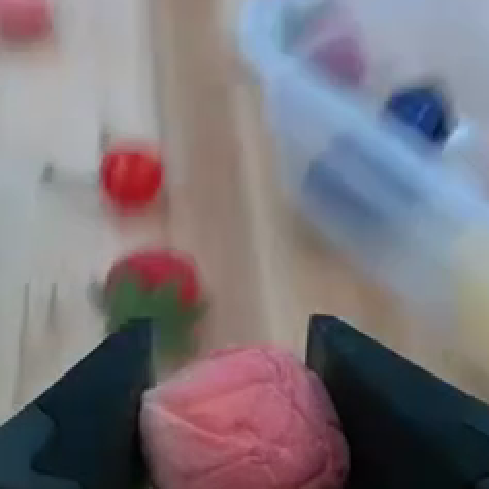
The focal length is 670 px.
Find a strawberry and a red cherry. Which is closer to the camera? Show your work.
Strawberry: at (153, 287), depth ≈ 20.8 cm
Red cherry: at (131, 161), depth ≈ 25.6 cm
Compare the depths: 20.8 < 25.6
Closer to the camera: strawberry
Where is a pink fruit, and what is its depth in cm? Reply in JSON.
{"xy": [246, 452], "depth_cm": 8.3}
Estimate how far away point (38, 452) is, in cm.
6.4
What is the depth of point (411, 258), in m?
0.196
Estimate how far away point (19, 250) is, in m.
0.260
